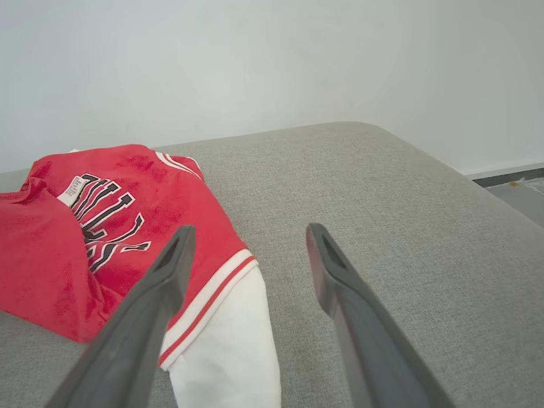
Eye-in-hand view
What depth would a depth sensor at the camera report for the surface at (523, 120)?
roughly 804 millimeters

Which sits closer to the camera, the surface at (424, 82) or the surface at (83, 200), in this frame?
the surface at (83, 200)

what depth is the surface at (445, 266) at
roughly 228 millimeters

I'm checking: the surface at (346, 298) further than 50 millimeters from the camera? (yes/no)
yes

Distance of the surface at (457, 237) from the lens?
roughly 256 millimeters

